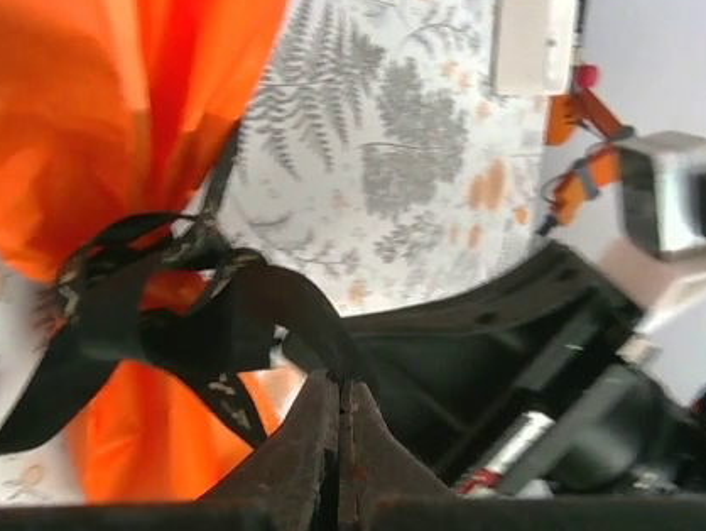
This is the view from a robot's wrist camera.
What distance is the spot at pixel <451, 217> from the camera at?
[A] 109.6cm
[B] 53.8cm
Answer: [B]
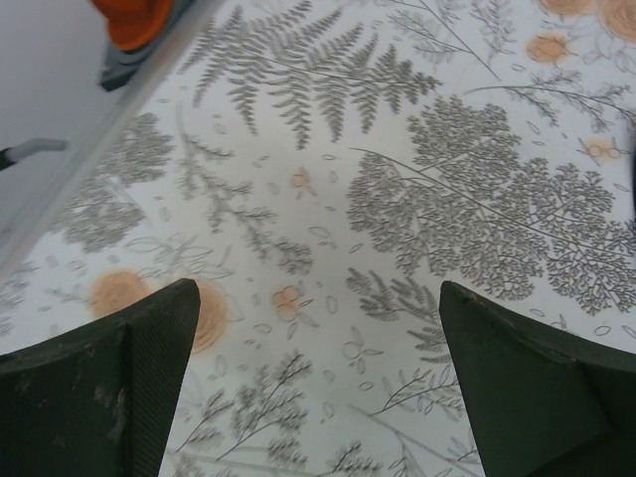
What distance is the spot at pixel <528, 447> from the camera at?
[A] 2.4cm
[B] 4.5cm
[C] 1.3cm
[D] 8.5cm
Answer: [D]
